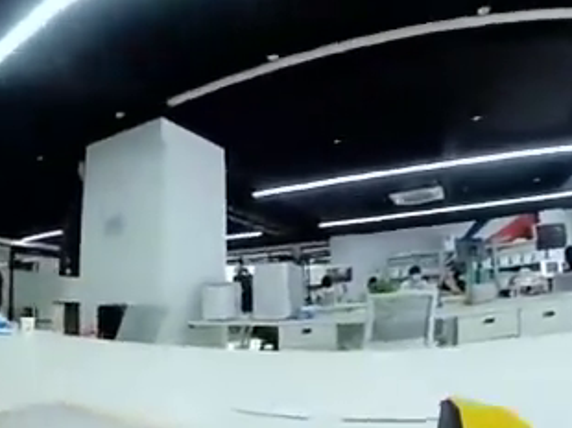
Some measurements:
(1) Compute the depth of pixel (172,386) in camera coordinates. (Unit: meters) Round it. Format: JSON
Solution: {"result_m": 0.6}
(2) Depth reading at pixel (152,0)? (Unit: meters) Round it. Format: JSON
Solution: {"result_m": 2.2}
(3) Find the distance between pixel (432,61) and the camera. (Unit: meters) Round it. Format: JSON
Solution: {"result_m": 2.9}
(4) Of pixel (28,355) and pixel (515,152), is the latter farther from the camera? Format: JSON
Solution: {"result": true}
